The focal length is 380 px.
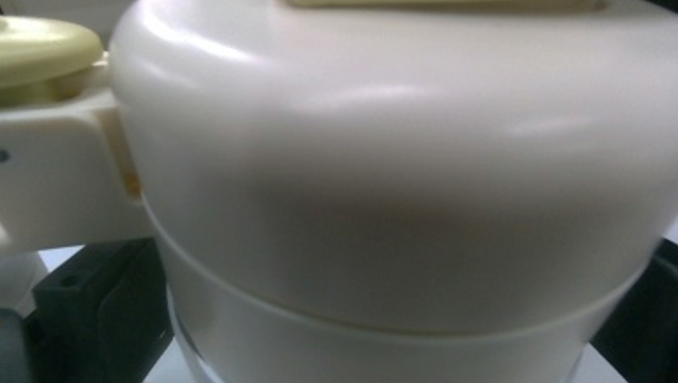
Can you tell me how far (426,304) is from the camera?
0.031 metres

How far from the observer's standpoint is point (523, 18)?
0.128 feet

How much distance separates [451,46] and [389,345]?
2.6cm

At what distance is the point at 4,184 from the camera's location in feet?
0.143

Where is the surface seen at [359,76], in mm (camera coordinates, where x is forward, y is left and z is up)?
(29, -2, 9)

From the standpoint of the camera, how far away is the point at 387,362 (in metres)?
0.035

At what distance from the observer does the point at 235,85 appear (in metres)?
0.029

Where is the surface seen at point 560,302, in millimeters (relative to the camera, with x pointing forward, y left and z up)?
(34, -20, -10)

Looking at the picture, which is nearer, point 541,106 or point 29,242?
point 541,106

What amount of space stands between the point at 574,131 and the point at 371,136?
0.014 m

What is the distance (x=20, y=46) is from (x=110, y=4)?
1400 millimetres

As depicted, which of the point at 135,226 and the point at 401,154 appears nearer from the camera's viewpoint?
the point at 401,154

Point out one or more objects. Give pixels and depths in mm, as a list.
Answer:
- pot (394, 196): 25 mm

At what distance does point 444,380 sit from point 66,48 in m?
0.056

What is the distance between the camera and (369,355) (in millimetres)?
35

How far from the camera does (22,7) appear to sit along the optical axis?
1.000m

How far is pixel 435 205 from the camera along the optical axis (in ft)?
0.083
